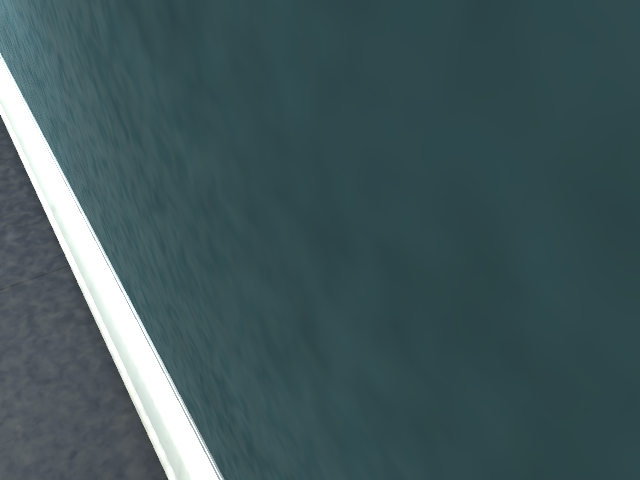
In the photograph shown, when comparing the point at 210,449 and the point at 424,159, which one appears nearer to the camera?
the point at 424,159

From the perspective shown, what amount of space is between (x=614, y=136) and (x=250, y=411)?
45.5cm

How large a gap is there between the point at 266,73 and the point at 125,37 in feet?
0.781

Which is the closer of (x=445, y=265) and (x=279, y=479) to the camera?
(x=445, y=265)

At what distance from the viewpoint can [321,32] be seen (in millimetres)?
220

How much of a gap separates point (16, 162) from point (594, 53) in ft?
9.771

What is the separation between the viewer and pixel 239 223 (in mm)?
377

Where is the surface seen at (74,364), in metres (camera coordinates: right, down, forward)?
(-0.819, 0.415, 1.972)

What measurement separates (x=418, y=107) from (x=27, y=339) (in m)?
2.149

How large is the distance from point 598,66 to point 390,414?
19.8cm

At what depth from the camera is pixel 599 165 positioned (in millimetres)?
139

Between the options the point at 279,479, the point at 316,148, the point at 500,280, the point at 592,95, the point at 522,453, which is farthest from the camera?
the point at 279,479

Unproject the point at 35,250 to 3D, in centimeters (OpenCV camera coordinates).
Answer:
(-112.1, 4.1, 232.9)

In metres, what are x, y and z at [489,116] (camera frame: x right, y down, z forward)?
(0.047, -0.034, 0.163)

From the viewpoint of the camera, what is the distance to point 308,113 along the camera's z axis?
0.821 ft

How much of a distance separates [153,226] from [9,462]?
1.483 metres

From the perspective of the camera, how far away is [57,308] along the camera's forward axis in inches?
83.98

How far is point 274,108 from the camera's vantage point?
0.276m

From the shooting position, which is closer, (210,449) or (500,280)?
(500,280)

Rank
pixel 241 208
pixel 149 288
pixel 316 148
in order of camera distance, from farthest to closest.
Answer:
pixel 149 288 > pixel 241 208 > pixel 316 148

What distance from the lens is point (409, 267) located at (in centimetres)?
22.4

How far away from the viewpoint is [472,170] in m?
0.176

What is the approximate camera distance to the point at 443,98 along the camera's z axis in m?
0.176
